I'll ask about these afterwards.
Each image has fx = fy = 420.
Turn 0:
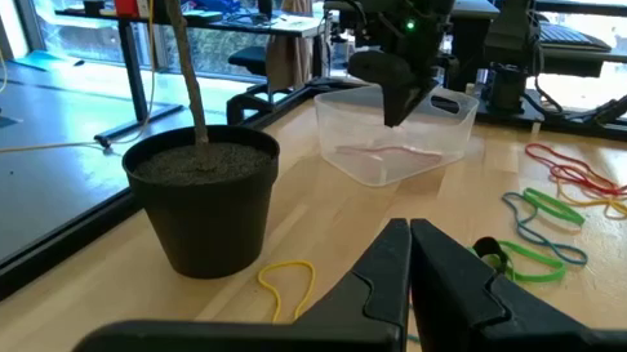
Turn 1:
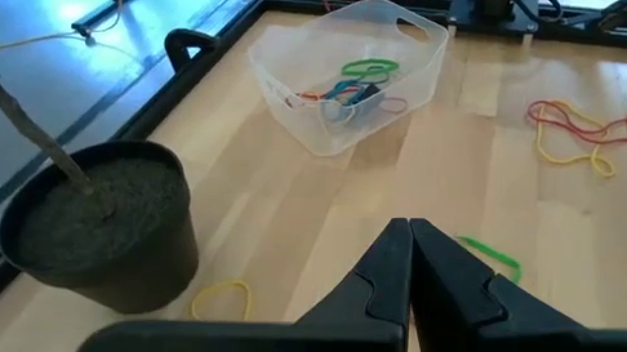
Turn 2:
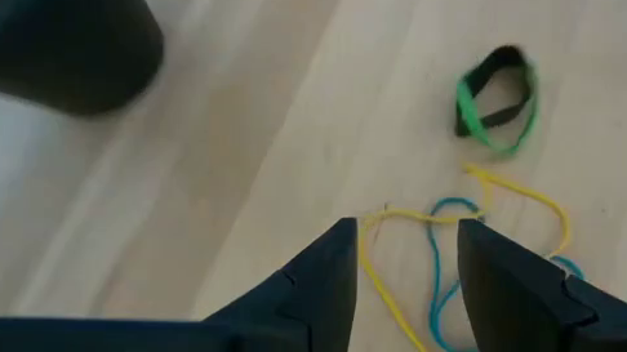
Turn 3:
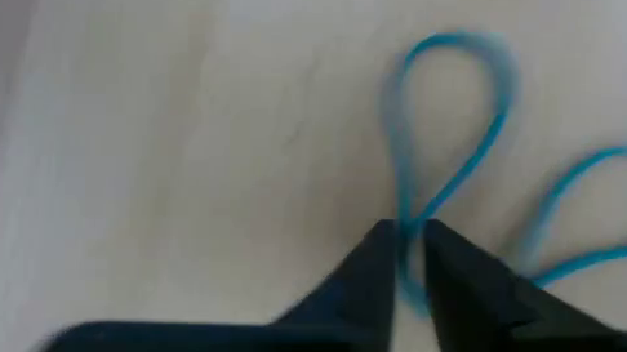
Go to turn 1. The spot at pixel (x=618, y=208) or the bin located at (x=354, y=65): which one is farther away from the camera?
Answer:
The bin located at (x=354, y=65) is more distant.
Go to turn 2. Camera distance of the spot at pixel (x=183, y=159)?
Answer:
The camera is 24.8 centimeters from the spot at pixel (x=183, y=159).
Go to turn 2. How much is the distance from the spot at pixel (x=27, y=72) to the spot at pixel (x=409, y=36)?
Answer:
Roughly 19.2 centimeters in a straight line.
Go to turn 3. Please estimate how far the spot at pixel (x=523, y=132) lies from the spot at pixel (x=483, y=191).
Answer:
About 1.8 centimeters apart.
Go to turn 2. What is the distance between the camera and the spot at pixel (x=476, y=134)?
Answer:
Maybe 20.2 centimeters.
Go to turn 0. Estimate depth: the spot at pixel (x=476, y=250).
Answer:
The camera is 35.5 centimeters from the spot at pixel (x=476, y=250).
